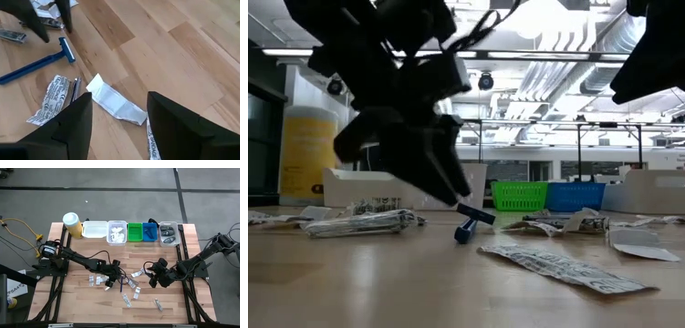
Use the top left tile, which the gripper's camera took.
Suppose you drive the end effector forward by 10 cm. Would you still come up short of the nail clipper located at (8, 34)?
Yes

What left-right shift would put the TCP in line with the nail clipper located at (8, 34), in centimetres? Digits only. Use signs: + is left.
16.5

